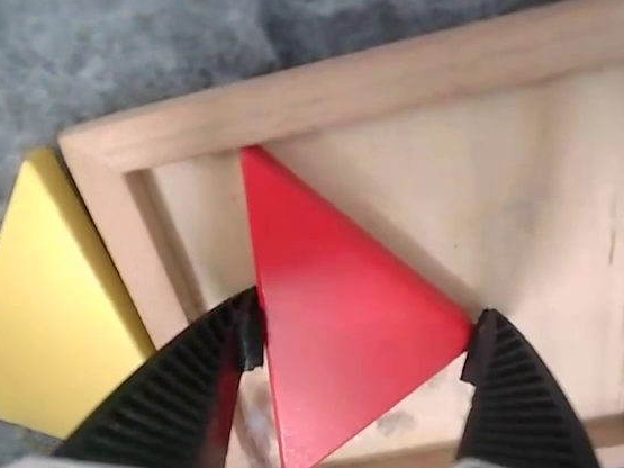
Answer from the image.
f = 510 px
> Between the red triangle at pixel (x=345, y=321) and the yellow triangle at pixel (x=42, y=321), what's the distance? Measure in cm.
Approximately 7.0 centimeters
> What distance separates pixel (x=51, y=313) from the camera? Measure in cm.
Approximately 11.7 centimeters
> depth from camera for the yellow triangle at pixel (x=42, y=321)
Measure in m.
Approximately 0.118 meters
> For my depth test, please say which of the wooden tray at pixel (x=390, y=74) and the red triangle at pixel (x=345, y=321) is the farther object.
The red triangle
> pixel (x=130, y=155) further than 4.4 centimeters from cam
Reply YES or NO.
YES
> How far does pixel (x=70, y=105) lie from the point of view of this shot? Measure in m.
Approximately 0.095 meters
